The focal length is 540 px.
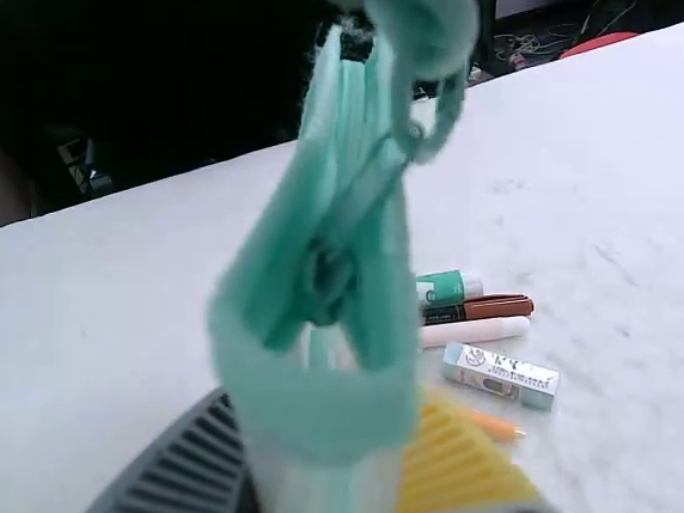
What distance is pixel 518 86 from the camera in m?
0.531

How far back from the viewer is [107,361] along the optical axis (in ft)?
1.128

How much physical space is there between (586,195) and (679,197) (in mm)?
62

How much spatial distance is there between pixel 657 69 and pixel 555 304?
1.123ft

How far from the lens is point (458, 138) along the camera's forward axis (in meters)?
0.483

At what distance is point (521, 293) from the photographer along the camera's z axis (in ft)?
1.126

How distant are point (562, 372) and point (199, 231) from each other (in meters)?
0.283

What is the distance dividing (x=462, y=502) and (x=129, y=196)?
1.411 feet

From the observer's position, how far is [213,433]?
129mm

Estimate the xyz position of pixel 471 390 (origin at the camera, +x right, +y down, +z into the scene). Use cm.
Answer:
(7.1, 7.3, 29.6)

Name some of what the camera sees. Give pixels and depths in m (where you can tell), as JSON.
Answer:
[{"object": "brown pen", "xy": [477, 309], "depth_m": 0.332}, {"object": "green-capped tube", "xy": [447, 287], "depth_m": 0.338}, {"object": "orange pencil", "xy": [495, 423], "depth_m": 0.275}, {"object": "white stick", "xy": [474, 331], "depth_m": 0.324}, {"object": "white table", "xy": [627, 182], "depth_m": 0.412}, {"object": "grey zipper", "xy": [330, 275]}]

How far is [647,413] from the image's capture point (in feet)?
0.898

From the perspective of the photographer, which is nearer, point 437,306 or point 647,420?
point 647,420

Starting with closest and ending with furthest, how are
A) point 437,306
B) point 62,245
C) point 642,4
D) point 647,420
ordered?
1. point 647,420
2. point 437,306
3. point 62,245
4. point 642,4

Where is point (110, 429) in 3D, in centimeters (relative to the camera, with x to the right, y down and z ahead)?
(-13.0, 9.8, 30.6)

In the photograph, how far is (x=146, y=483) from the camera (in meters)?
0.113

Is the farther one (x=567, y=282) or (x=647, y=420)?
(x=567, y=282)

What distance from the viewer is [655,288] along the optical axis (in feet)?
1.092
